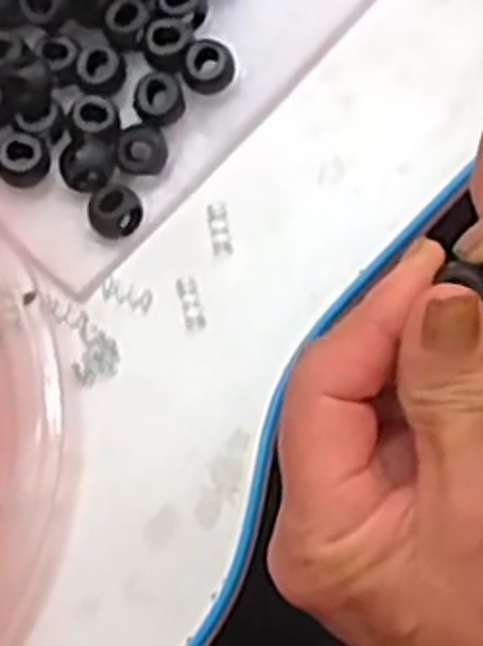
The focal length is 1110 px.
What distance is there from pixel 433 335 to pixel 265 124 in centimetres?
14.0

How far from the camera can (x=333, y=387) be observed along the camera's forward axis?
0.886 feet

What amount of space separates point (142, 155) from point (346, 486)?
156 millimetres

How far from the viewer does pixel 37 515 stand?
34.9 cm

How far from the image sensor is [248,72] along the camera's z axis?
15.07 inches

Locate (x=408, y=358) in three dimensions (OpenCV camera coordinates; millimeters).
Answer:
(41, 9, 270)

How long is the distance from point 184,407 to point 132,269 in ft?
0.162

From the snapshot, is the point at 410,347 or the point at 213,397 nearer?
the point at 410,347

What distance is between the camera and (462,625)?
253 mm

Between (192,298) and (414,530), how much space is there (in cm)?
13.1

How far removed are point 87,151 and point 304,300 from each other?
0.285 feet

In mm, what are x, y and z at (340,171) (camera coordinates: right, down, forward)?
(33, -51, 376)

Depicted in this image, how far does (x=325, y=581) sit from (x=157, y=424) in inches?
4.18

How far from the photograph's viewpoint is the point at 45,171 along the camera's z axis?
1.220ft

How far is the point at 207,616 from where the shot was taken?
1.100 ft

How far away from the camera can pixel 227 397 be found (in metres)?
0.357

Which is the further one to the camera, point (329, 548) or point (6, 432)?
point (6, 432)

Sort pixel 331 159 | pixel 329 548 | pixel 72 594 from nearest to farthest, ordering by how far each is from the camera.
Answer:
pixel 329 548 < pixel 72 594 < pixel 331 159

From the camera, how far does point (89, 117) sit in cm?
37.3

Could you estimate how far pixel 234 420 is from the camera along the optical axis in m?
0.355

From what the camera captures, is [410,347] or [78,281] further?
[78,281]

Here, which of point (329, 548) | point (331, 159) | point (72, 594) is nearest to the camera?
point (329, 548)

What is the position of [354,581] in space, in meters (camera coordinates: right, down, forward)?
(0.027, 0.062, 0.262)
